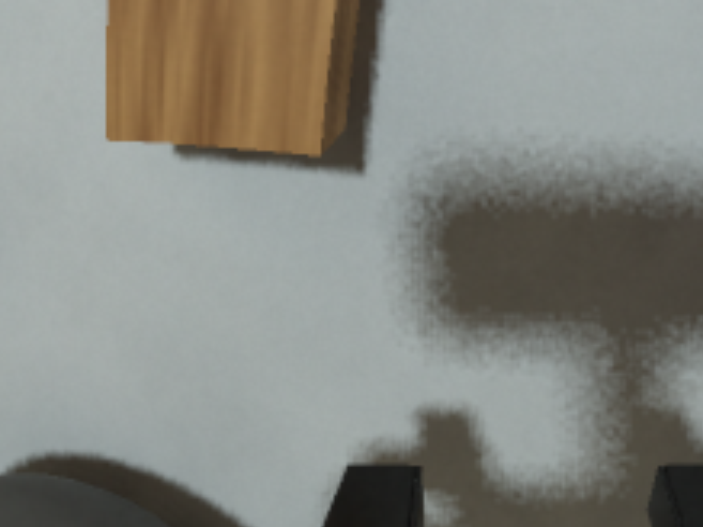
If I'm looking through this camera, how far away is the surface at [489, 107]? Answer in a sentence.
The estimated depth of the surface at [489, 107] from the camera is 10.5 cm.
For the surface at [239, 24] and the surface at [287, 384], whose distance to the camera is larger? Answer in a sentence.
Given the surface at [239, 24] and the surface at [287, 384], the farther one from the lens is the surface at [287, 384].
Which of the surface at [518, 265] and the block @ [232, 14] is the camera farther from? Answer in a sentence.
Seen from the camera, of the surface at [518, 265] and the block @ [232, 14] the further one is the surface at [518, 265].
